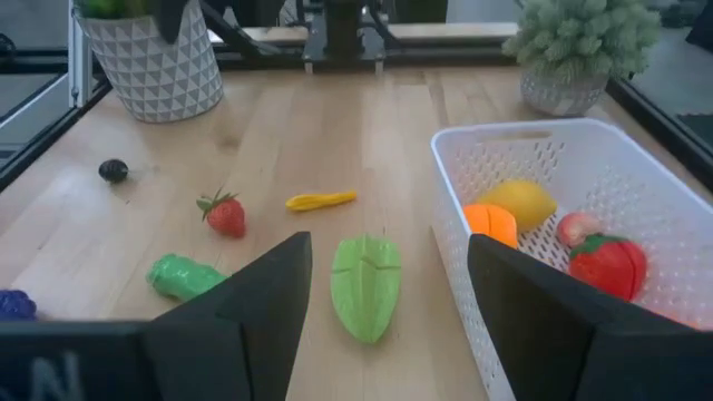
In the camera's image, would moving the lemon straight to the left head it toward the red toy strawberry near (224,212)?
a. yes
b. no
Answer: a
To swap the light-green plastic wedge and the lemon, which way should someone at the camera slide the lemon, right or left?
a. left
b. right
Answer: a
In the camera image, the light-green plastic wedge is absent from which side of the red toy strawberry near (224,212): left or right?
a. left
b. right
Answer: a
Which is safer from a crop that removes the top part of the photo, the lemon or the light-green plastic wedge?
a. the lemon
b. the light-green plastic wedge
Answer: b
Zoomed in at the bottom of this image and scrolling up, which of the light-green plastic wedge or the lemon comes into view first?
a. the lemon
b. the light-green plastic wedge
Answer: b
